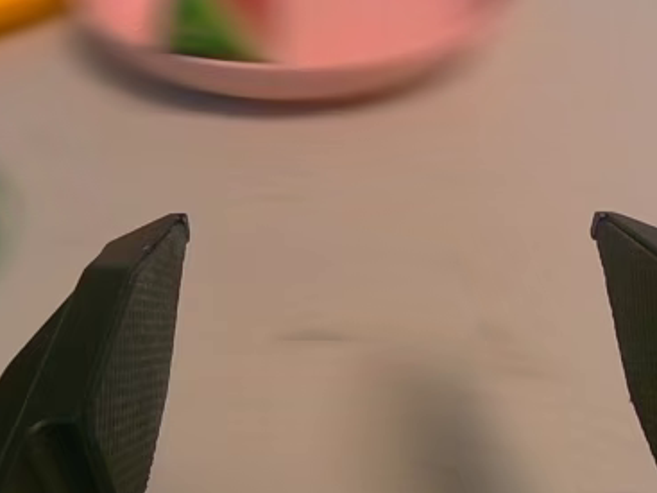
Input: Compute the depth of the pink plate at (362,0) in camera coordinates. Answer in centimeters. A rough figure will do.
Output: 33
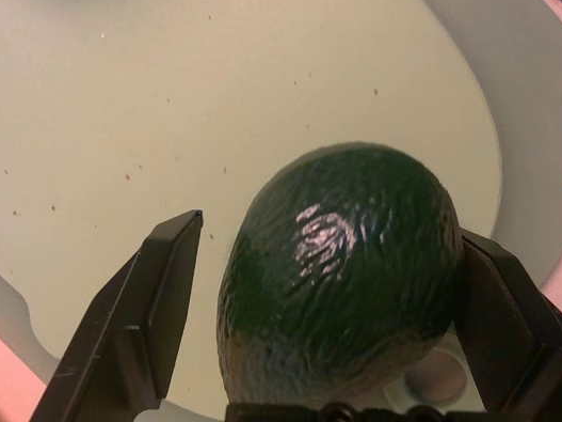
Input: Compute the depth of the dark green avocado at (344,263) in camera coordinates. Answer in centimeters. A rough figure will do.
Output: 9
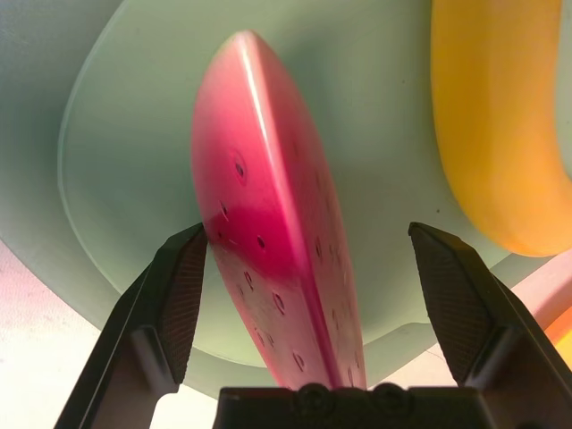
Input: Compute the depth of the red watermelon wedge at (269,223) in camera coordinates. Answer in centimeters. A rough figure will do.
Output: 8
